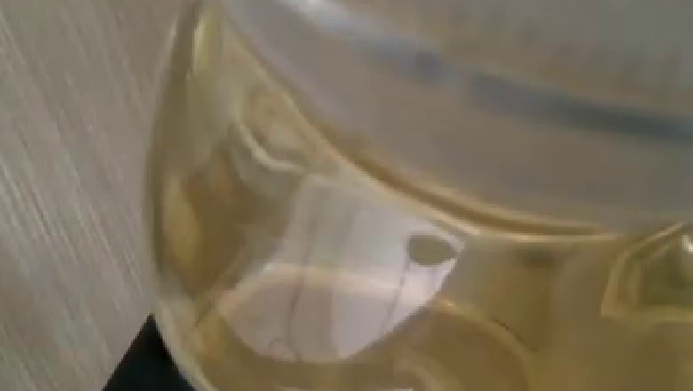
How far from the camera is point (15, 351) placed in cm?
26.3

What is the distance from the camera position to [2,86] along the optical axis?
27.6 cm

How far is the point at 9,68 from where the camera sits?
10.99 inches

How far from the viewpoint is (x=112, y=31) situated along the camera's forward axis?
1.039 feet

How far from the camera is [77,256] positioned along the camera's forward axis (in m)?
0.29

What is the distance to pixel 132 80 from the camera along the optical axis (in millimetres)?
321

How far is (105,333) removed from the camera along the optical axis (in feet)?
0.95

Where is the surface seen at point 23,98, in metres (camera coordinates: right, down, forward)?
(-0.153, -0.046, 0.282)

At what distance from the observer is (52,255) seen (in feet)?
0.92

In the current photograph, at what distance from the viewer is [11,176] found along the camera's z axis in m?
0.28

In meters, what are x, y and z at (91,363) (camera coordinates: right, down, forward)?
(-0.123, 0.081, 0.283)
